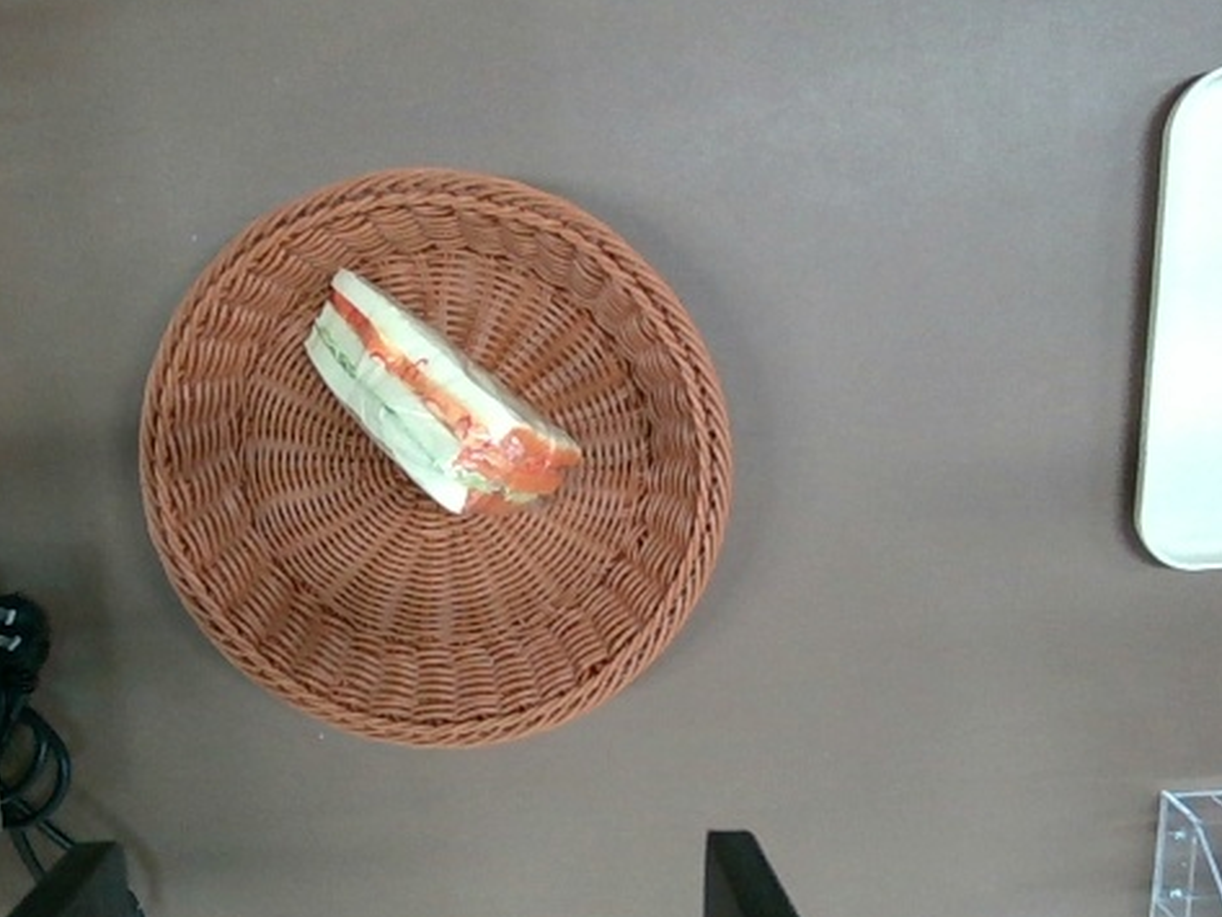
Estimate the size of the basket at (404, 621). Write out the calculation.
Real size: about 28.9 cm
Edge pixels: (140, 458), (729, 458)
Apparent size = 729 - 140 = 589 px
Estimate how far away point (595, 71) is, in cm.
50.3
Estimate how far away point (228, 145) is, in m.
0.510
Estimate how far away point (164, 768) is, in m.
0.589
